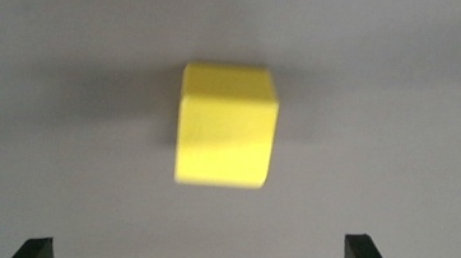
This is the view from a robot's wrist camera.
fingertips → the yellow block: 4 inches
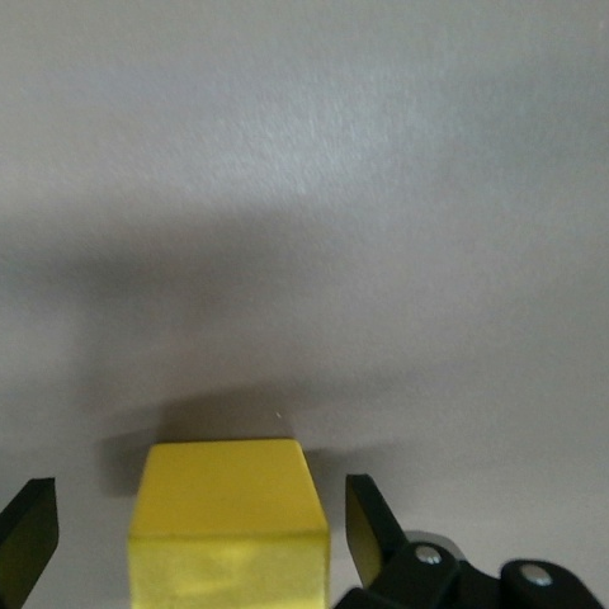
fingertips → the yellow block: 2 inches
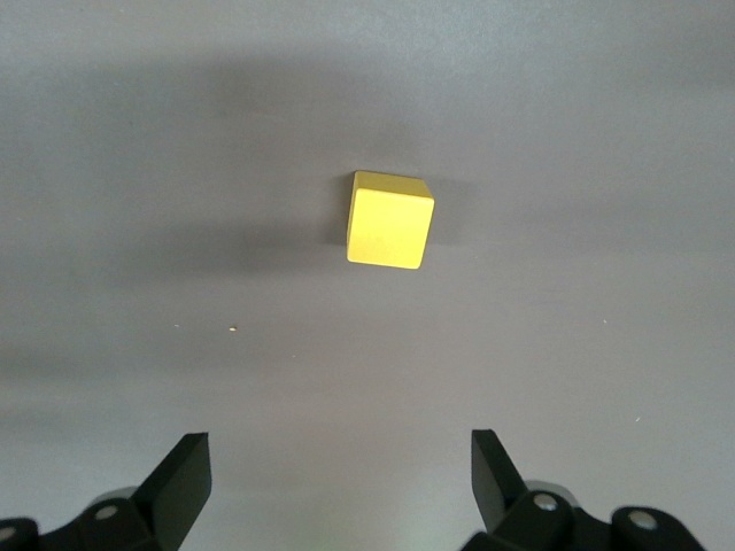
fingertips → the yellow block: 6 inches
